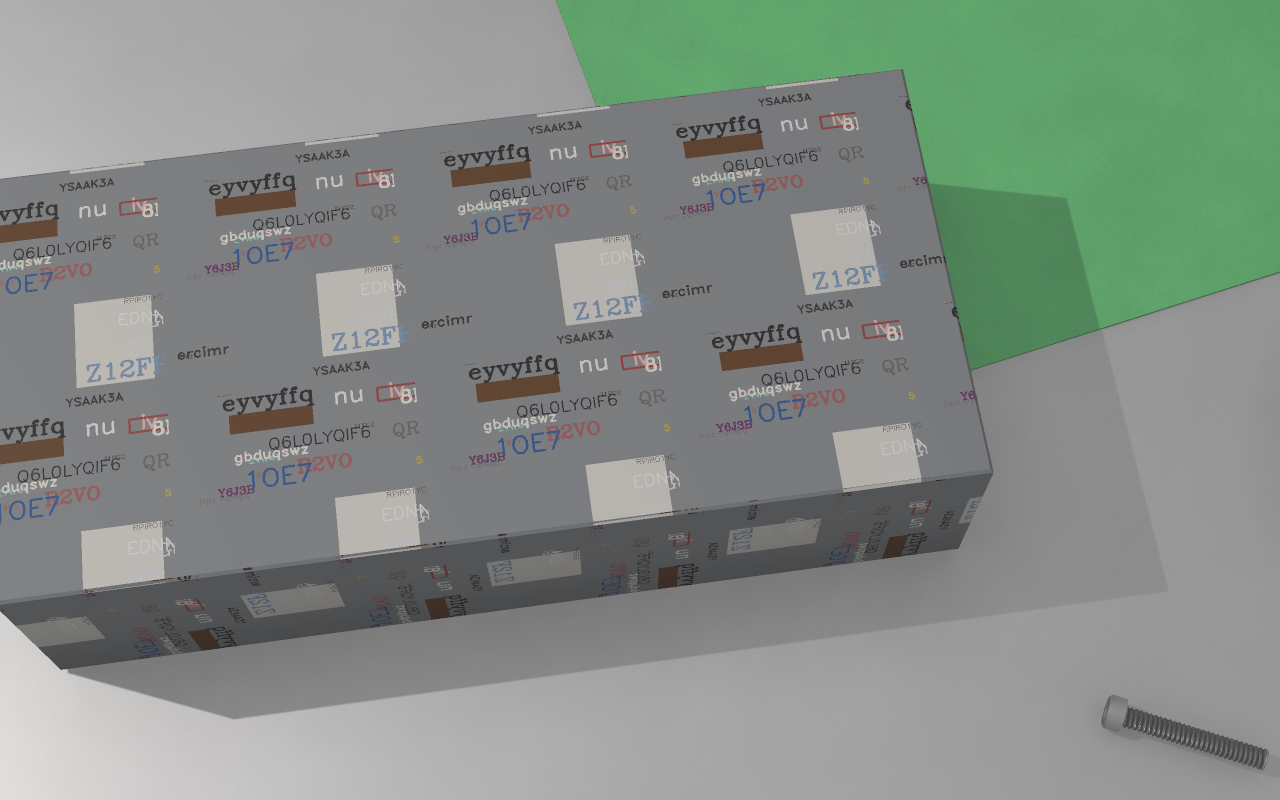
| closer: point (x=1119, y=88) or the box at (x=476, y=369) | The box at (x=476, y=369). |
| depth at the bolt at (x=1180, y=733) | 52 cm. |
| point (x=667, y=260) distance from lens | 52 cm. |
